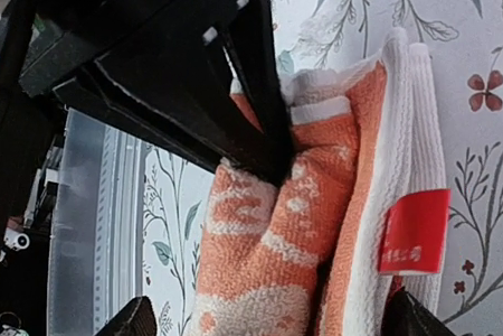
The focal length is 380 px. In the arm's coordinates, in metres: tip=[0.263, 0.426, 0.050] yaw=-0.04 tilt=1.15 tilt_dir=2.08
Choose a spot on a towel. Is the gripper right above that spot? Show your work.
Towel: at (291, 295)
Spot straight below the gripper: (273, 313)
Offset right in the picture ≈ 0.002 m
Offset up in the picture ≈ 0.004 m
Picture right, in the arm's axes = (cos(yaw), sin(yaw)) = (cos(-0.04), sin(-0.04)) = (0.999, -0.040)
Picture up, in the arm's axes = (-sin(yaw), cos(yaw)) = (0.040, 0.999)
Move = offset right × picture right + offset up × picture up = 0.002 × (0.999, -0.040) + 0.004 × (0.040, 0.999) = (0.002, 0.004) m
Target = tip + move = (0.263, 0.426) + (0.002, 0.004) = (0.265, 0.430) m
Distance to move = √(0.002² + 0.004²) = 0.004 m
Lined up (within 0.02 m)? 0.004 < 0.02, so yes
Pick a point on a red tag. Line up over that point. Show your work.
Red tag: at (415, 235)
Spot straight below the gripper: (273, 313)
Offset right in the picture ≈ 0.036 m
Offset up in the picture ≈ 0.016 m
Picture right, in the arm's axes = (cos(yaw), sin(yaw)) = (cos(-0.04), sin(-0.04)) = (0.999, -0.040)
Picture up, in the arm's axes = (-sin(yaw), cos(yaw)) = (0.040, 0.999)
Move = offset right × picture right + offset up × picture up = 0.036 × (0.999, -0.040) + 0.016 × (0.040, 0.999) = (0.037, 0.015) m
Target = tip + move = (0.263, 0.426) + (0.037, 0.015) = (0.300, 0.441) m
Distance to move = √(0.037² + 0.015²) = 0.040 m
Lined up to begin with (within 0.02 m)? 0.040 ≥ 0.02, so no
